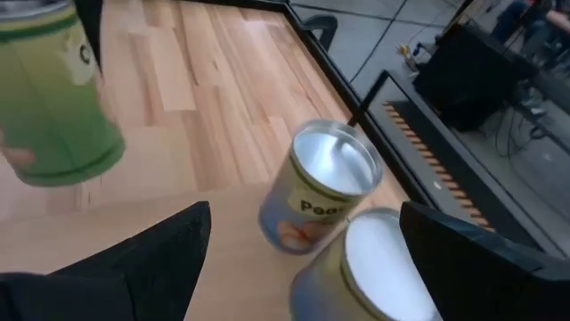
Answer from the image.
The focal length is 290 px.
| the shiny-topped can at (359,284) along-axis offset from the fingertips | 17 mm |
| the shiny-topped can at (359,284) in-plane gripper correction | right by 27 mm, down by 52 mm |
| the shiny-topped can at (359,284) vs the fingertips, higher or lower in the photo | lower |
